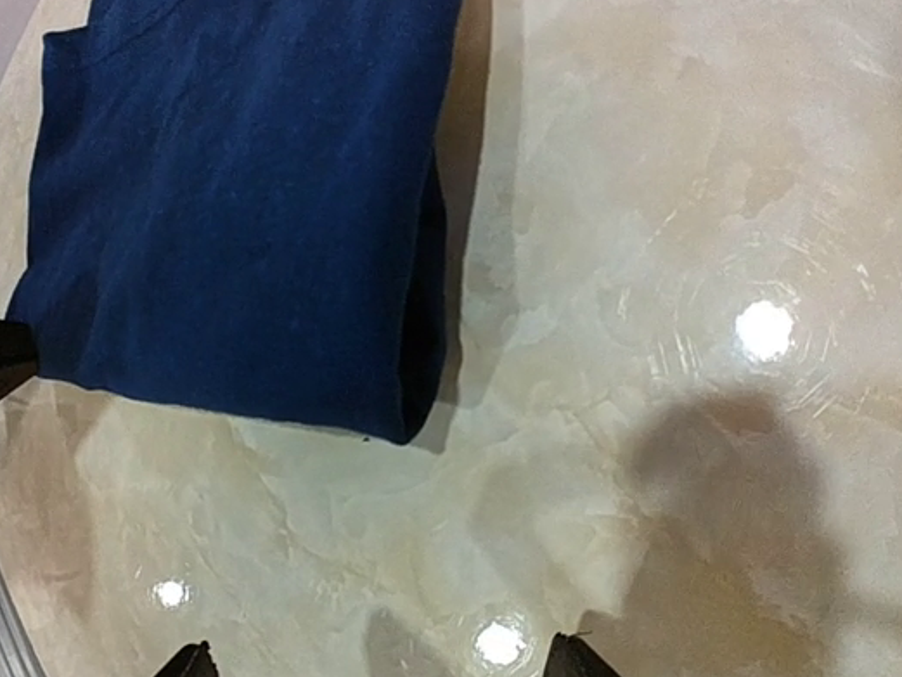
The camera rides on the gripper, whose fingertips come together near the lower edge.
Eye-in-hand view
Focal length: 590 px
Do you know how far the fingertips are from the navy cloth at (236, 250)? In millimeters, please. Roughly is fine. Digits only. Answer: 106
